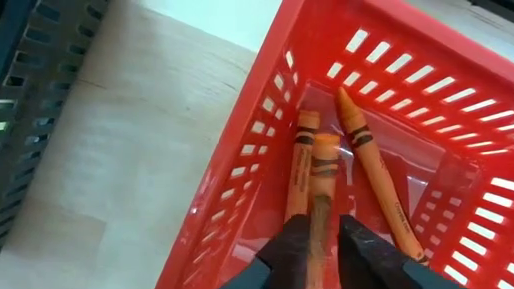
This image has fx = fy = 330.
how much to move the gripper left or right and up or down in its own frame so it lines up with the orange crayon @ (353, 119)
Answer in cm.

Shift 1.2 centimetres to the right and 3.2 centimetres up.

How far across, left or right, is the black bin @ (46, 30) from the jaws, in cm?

Estimate: 7.8 centimetres to the left.

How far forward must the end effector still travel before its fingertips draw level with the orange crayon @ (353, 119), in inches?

1.3 inches ahead.

